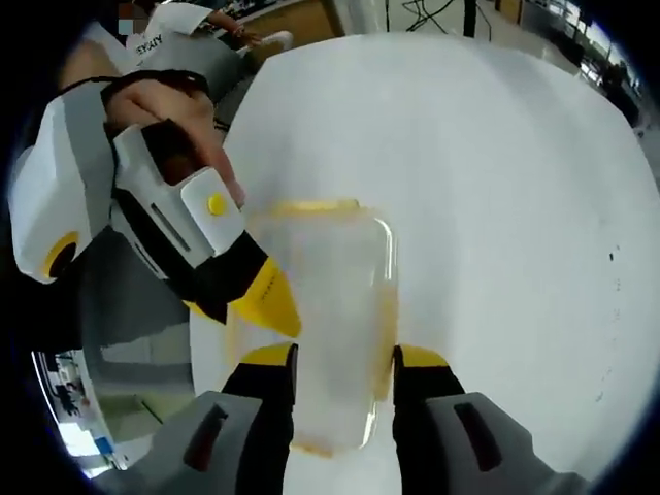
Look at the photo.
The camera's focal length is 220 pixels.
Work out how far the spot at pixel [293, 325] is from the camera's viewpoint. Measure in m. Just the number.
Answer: 0.110
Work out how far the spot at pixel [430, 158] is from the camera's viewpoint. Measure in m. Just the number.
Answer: 0.202
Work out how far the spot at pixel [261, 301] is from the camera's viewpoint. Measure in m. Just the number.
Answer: 0.085
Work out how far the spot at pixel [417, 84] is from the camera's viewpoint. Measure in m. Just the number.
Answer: 0.230
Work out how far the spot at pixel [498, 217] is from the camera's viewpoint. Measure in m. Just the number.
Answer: 0.172
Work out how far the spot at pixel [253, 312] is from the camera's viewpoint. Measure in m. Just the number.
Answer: 0.085
